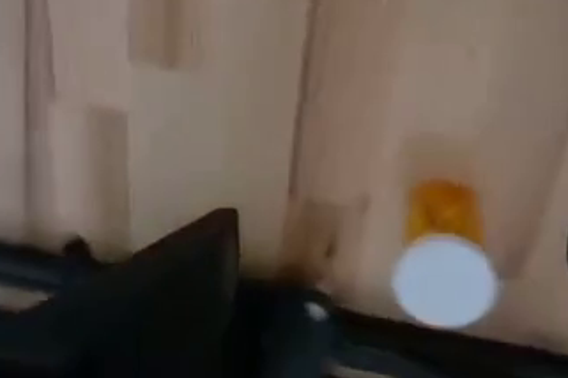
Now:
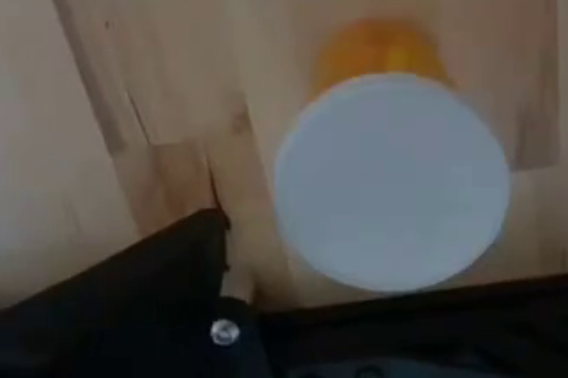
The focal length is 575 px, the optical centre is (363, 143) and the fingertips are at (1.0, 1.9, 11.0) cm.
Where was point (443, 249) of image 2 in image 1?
[460, 316]
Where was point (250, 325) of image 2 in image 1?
[329, 312]
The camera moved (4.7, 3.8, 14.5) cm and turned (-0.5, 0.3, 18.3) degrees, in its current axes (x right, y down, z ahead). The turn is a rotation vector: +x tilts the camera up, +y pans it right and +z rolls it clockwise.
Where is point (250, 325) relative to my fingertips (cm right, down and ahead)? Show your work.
Match in image 1: (329, 312)
Lens distortion: small
With the camera's turn undone = (329, 312) rotated by (0.5, -0.3, -18.3) degrees = (380, 309)
Shift in x = 380 - 250 = 130 px
Pixels from centre = 380 - 363 = 17 px
Depth = (focal length * move right - pixels from centre * move ahead) / shift = (575 * 4.7 - 17 * 14.5) / 130 = (2702.5 - 246.5) / 130 = 2456 / 130 = 18.9 cm
Right of the camera = (x - centre x) * depth / focal length = (250 - 363) * 18.9 / 575 = -3.7 cm
Down from the camera = (y - centre y) * depth / focal length = (325 - 143) * 18.9 / 575 = 6.0 cm
From the fingertips = (right, down, depth) - fingertips = (-3.7, 6.0, 18.9) - (1.0, 1.9, 11.0) = (-4.7, 4.1, 7.9) cm
Between the fingers? no
